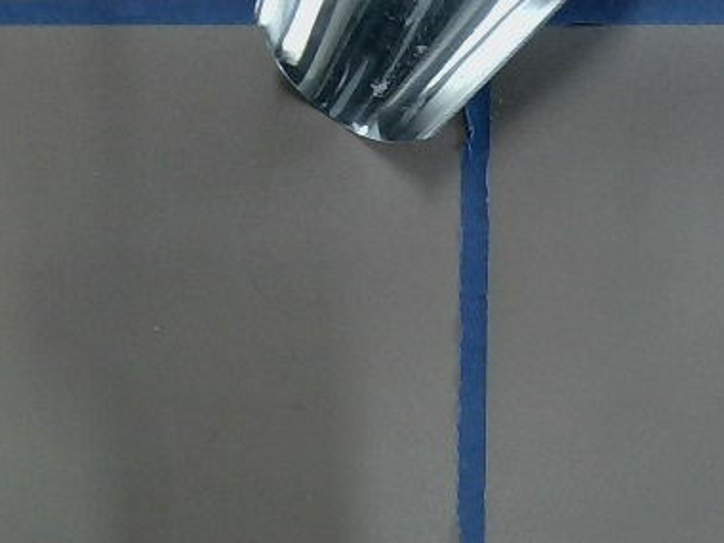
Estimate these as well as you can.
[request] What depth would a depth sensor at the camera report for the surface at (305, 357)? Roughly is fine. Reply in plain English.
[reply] About 32cm from the camera.
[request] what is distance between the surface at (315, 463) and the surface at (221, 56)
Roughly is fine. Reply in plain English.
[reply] Estimated: 15cm.
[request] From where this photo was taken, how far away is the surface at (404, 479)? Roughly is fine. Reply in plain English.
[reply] Depth: 32cm.
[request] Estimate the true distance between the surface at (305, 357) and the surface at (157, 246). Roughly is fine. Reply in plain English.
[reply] Approximately 7cm.
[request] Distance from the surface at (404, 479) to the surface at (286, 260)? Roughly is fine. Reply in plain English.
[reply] 9cm
